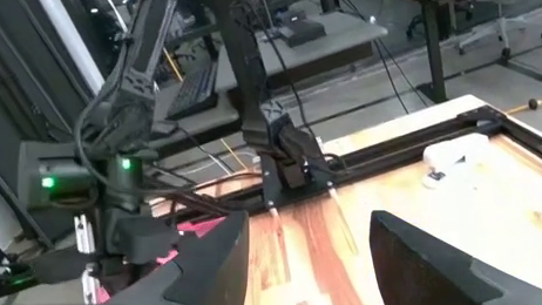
range to pixel (x=508, y=54) ... 310 centimetres
pixel (x=67, y=235) distance from viewpoint ... 279 centimetres
measured distance pixel (x=283, y=25) to pixel (x=67, y=235) ... 240 centimetres
